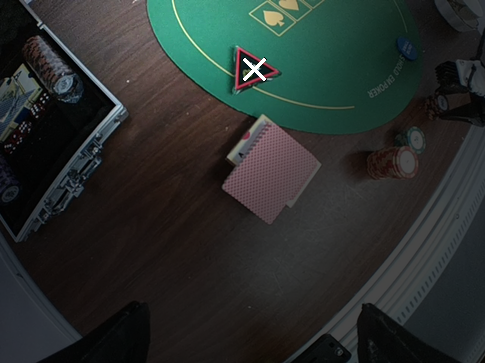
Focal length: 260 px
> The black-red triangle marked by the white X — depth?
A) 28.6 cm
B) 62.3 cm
A
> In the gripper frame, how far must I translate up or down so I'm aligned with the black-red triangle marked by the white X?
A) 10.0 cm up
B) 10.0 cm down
A
